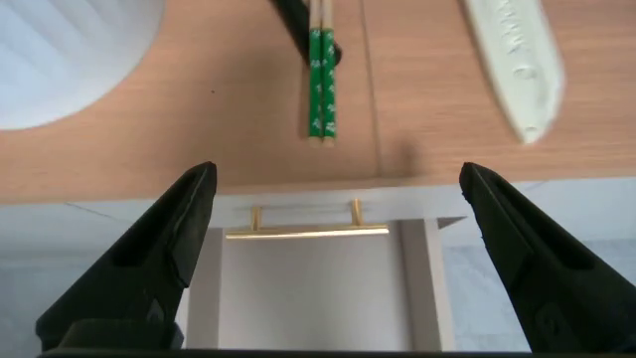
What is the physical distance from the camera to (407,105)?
18.7 cm

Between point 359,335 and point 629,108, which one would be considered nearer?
point 629,108

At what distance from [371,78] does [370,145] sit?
4.5cm

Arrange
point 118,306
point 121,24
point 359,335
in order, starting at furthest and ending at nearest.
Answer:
1. point 359,335
2. point 121,24
3. point 118,306

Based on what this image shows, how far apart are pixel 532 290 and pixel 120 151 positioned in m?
0.197

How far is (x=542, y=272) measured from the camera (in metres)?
0.078

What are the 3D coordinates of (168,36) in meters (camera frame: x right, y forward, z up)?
(-0.094, 0.206, 0.089)

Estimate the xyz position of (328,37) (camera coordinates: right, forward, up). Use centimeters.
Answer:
(0.7, 18.4, 7.9)

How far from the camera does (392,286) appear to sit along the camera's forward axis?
0.502 m

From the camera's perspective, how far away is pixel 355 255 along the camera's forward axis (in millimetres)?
520

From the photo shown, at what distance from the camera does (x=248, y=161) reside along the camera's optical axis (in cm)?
17.8

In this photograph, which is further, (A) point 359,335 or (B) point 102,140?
(A) point 359,335

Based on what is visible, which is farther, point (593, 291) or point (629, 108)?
point (629, 108)

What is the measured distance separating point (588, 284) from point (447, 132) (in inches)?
4.84

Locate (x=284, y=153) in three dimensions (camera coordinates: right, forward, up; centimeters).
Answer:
(-1.7, 17.9, 1.3)

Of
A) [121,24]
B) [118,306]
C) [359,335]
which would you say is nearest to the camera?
[118,306]

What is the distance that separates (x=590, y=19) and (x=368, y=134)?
6.76 inches

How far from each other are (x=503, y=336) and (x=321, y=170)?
86.4 centimetres

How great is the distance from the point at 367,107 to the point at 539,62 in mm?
102

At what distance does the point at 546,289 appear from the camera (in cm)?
7.7

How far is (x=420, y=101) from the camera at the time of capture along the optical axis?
0.617ft

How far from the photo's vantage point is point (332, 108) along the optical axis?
16.3cm

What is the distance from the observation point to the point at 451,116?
0.185 meters
